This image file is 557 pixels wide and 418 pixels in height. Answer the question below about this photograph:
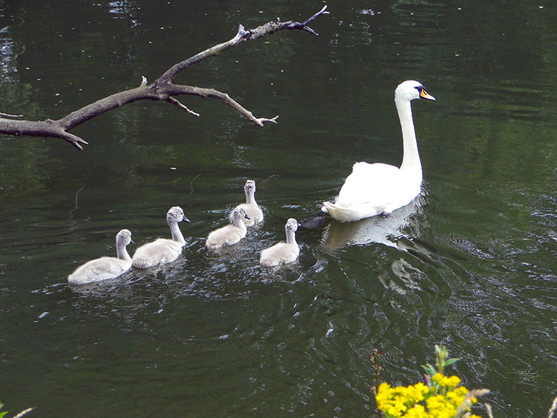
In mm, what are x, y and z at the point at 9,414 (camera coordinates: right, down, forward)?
(-1778, 1359, 4562)

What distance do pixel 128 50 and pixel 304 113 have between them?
5.35m

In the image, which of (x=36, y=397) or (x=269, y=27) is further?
(x=269, y=27)

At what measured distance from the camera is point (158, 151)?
10.2 m

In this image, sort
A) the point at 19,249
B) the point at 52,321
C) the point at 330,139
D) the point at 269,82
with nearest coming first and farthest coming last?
the point at 52,321
the point at 19,249
the point at 330,139
the point at 269,82

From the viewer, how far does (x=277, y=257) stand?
6594 millimetres

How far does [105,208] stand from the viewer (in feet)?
26.8

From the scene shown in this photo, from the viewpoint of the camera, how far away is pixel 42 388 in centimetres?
481

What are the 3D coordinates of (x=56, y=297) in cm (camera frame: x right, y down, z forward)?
(-195, 78, 607)

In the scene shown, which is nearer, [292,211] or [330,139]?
[292,211]

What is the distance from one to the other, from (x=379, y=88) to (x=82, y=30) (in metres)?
7.99

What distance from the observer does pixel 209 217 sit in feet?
25.9

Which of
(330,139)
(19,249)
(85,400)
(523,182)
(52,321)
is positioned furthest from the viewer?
(330,139)

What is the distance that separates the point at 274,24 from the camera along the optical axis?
632 cm

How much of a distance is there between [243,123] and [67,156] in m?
2.92

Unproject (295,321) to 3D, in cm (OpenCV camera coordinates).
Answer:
(13, 91, 555)

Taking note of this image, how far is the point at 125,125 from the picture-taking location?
11.4 metres

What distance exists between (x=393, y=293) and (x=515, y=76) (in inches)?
356

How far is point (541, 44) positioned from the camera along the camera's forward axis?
15.4 m

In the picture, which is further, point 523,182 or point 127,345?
point 523,182

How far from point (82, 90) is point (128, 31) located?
4.41 metres

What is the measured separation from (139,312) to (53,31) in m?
12.8

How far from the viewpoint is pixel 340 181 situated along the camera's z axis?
8992 millimetres
